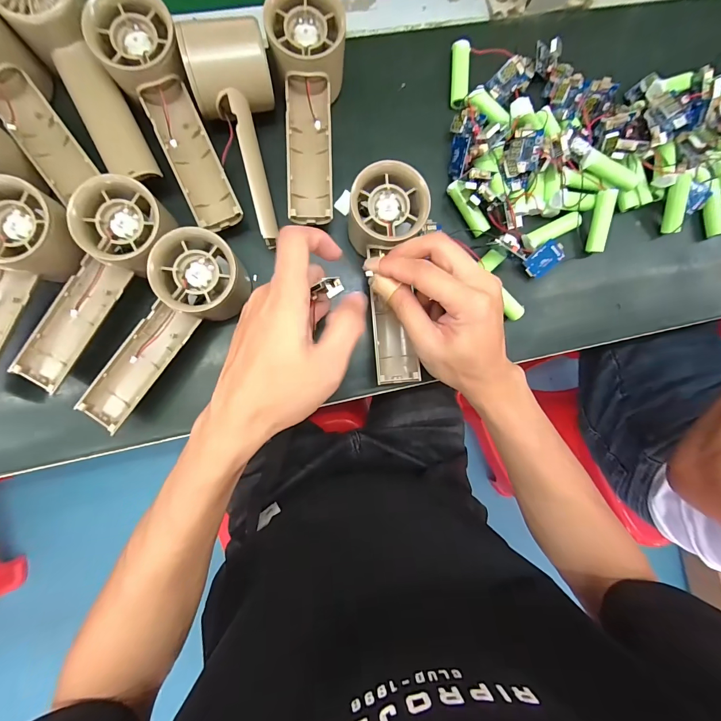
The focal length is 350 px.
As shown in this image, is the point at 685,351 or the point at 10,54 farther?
the point at 685,351

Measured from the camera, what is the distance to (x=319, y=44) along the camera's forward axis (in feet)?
0.844

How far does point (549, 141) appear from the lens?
0.958 feet

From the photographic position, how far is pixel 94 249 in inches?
9.18

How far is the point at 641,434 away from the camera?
0.521 metres

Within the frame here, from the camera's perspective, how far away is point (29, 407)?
279 millimetres

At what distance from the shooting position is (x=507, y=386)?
268 mm

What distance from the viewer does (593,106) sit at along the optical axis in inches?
11.88

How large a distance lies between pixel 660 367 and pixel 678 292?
0.240 metres

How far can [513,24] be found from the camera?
315mm

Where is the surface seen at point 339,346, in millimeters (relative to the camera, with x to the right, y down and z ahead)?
(-12, -8, 200)

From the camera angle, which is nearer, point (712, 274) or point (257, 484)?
point (712, 274)

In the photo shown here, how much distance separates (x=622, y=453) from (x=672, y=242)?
1.136ft

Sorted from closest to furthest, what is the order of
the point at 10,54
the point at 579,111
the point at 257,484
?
1. the point at 10,54
2. the point at 579,111
3. the point at 257,484

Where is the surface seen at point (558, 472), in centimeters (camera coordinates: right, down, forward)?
(16.3, 9.2, 29.1)

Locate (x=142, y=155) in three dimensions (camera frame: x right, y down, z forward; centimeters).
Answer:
(-16.1, -15.1, 26.1)

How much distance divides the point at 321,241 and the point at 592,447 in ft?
1.966

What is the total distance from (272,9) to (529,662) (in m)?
0.474

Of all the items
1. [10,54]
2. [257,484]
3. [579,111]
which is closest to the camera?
[10,54]

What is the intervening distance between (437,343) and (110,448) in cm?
28.0

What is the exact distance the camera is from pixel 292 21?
25.4cm

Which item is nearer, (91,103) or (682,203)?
(91,103)

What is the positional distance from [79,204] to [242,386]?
167mm
